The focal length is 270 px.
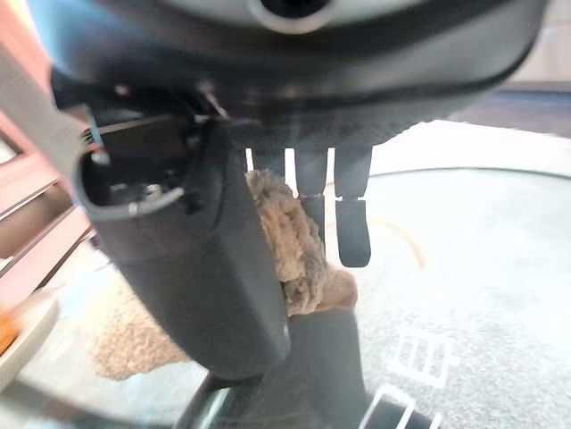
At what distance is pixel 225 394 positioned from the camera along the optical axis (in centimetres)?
15.4

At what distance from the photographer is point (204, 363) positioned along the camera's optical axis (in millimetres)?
80

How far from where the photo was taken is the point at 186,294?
0.062 metres

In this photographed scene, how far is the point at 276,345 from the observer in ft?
0.264

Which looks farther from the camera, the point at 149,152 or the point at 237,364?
the point at 237,364

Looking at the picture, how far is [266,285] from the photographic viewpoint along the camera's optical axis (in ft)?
0.239

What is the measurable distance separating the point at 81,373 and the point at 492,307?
12.22 inches

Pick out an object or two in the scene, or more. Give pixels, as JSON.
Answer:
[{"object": "cloth", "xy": [294, 255]}]

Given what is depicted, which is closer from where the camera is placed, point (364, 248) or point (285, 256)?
point (285, 256)

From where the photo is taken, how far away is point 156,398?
185 mm

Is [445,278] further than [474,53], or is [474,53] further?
[445,278]

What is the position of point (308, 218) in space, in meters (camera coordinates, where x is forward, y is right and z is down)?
(0.104, 0.010, -0.002)

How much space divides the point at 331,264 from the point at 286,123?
0.242 ft

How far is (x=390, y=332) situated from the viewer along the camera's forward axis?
0.142 m

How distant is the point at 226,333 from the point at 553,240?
19.5 centimetres

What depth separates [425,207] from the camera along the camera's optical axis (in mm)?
212

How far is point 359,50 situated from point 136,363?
139mm

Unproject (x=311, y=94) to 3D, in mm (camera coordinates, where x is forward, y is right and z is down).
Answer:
(51, 5, -25)
